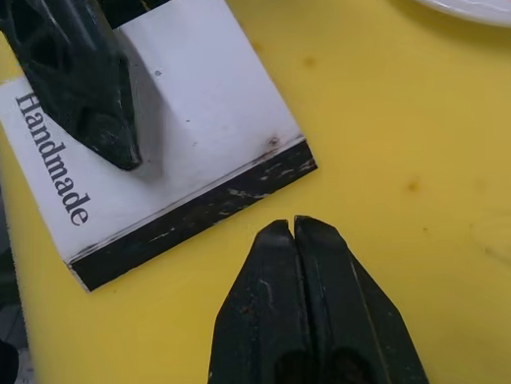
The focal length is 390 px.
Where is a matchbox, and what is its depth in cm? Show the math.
Pixel: (157, 166)
Edge pixels: (33, 194), (268, 76)
Span in pixels = sqrt((268 - 33)^2 + (194 - 76)^2) = 263 px
Real span: about 8.2 cm
Distance from the camera = focal length * real span / span in pixels = 390 * 8.2 / 263 = 12.2 cm
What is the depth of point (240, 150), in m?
0.12
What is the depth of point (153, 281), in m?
0.12
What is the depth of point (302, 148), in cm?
12.2
